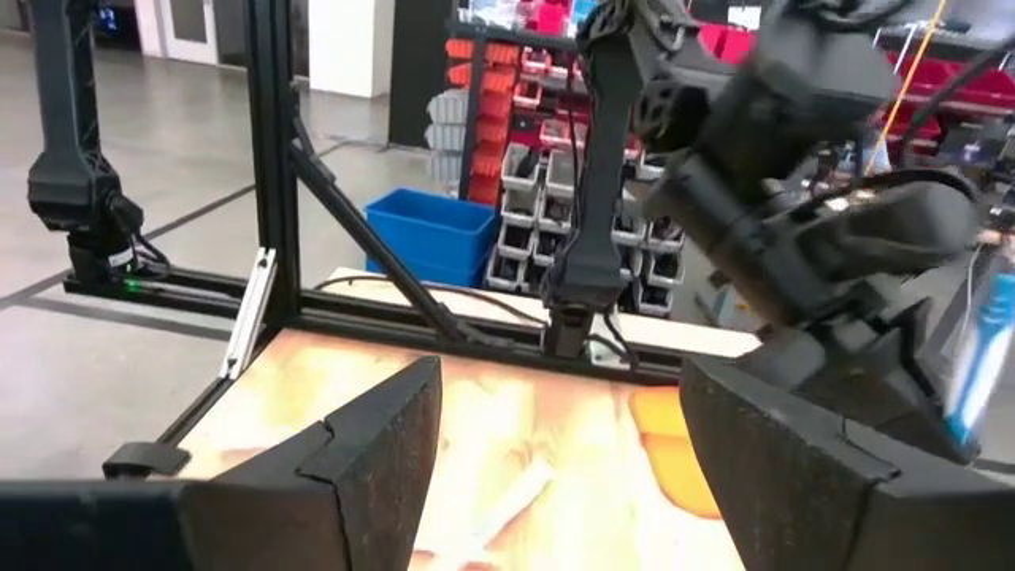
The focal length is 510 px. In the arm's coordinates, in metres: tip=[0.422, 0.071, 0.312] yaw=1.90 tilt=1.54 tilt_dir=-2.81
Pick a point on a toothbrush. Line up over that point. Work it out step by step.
Toothbrush: at (963, 395)
Going straight down, the gripper lands: below the picture
Error right in the picture ≈ 0.220 m
Error up in the picture ≈ 0.117 m
Picture right, in the arm's axes = (cos(yaw), sin(yaw)) = (cos(1.90), sin(1.90)) = (-0.323, 0.946)
Picture up, in the arm's axes = (-sin(yaw), cos(yaw)) = (-0.946, -0.323)
Move = error right × picture right + error up × picture up = 0.220 × (-0.323, 0.946) + 0.117 × (-0.946, -0.323) = (-0.182, 0.170) m
New position = tip + move = (0.422, 0.071) + (-0.182, 0.170) = (0.240, 0.241) m
Distance to move = √((-0.182)² + 0.170²) = 0.249 m
Lined up to begin with (within 0.02 m)? 0.249 ≥ 0.02, so no
